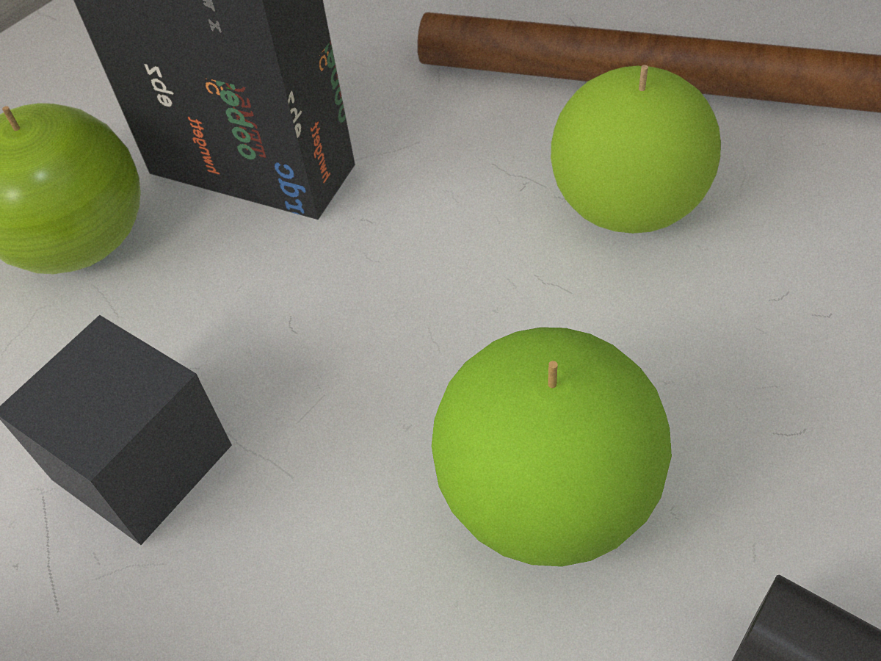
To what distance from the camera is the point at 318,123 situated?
1.279 feet

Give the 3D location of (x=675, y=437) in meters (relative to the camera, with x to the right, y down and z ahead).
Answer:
(0.085, 0.039, 0.336)

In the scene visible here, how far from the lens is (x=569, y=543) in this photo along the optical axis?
27.1 centimetres

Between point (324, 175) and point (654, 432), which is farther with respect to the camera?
point (324, 175)

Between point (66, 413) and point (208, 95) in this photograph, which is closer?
point (66, 413)

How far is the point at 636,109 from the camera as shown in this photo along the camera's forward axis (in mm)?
352

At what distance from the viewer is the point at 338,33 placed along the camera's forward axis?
1.632ft

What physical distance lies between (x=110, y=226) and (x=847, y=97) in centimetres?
32.6

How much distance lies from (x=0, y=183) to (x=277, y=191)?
111mm

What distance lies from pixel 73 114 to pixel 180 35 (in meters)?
0.06

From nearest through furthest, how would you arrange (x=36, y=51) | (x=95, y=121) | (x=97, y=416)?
(x=97, y=416) → (x=95, y=121) → (x=36, y=51)

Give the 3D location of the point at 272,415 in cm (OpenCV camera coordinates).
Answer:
(-6.4, 3.2, 35.5)

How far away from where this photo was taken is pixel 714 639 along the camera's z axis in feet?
0.96

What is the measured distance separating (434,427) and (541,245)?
5.11 inches

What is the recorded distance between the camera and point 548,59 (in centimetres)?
44.5

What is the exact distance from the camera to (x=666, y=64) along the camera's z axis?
0.43 m

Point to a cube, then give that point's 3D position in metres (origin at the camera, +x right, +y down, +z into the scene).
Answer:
(118, 427), at (-0.104, 0.031, 0.300)

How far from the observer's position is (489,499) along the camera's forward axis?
0.27 meters
